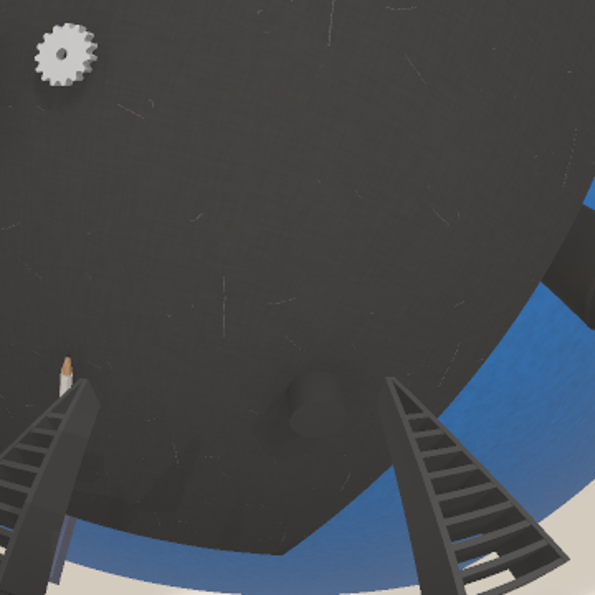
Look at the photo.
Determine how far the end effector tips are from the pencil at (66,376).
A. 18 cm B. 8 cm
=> A. 18 cm
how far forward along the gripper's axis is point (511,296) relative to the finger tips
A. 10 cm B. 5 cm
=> A. 10 cm
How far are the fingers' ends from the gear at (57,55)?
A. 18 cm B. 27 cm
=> A. 18 cm
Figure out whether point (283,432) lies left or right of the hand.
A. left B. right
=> B. right
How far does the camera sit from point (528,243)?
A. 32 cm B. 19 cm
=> B. 19 cm
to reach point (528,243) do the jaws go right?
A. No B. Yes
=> B. Yes
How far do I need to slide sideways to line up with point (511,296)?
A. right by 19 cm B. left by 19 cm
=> A. right by 19 cm
